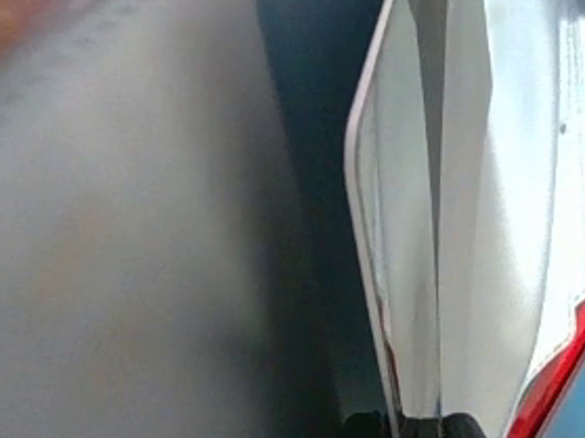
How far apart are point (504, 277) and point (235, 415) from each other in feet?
0.151

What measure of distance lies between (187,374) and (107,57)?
0.036 meters

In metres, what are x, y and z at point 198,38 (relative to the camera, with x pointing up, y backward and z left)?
(0.018, -0.090, 0.009)

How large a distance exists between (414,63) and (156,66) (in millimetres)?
29

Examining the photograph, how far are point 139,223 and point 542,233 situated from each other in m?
0.071

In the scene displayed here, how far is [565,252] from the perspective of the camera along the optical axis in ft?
0.474

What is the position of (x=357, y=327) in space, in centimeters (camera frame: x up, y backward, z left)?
(-1.4, -11.8, -0.9)

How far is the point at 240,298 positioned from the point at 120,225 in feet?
0.063

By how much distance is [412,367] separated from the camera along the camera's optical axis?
10.6cm

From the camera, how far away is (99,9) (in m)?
0.082

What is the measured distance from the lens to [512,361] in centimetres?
14.0

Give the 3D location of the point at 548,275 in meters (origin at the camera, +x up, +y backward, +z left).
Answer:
(-0.009, -0.143, -0.041)

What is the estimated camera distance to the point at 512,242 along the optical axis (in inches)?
5.19

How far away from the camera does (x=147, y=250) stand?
93 mm

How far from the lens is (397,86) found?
9.7cm

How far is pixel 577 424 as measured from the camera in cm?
17.7

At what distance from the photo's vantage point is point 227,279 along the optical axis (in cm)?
10.1
